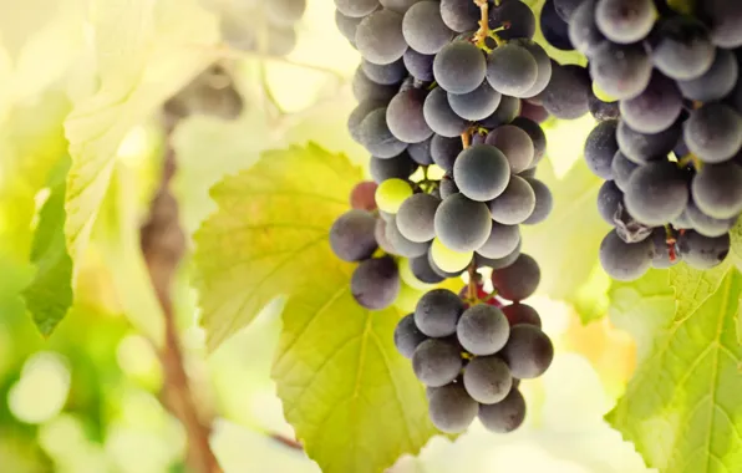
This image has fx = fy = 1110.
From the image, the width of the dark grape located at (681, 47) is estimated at 1.5cm.
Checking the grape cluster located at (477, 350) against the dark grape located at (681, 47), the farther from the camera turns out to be the grape cluster.
